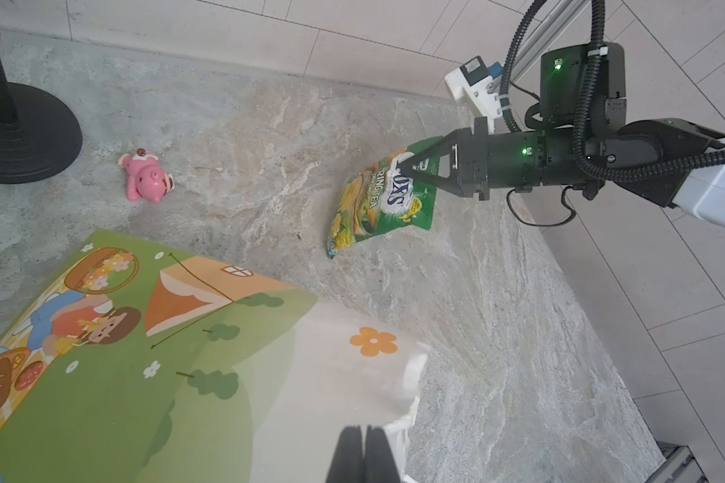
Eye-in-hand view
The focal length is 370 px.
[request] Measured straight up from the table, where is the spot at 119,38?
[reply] 0 mm
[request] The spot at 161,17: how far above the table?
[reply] 40 mm
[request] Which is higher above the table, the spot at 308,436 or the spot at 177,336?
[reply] the spot at 308,436
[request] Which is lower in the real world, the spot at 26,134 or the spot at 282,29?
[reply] the spot at 26,134
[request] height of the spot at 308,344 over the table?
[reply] 207 mm
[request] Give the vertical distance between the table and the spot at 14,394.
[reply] 111 mm
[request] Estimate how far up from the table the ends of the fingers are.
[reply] 306 mm
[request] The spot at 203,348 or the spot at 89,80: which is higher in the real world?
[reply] the spot at 203,348
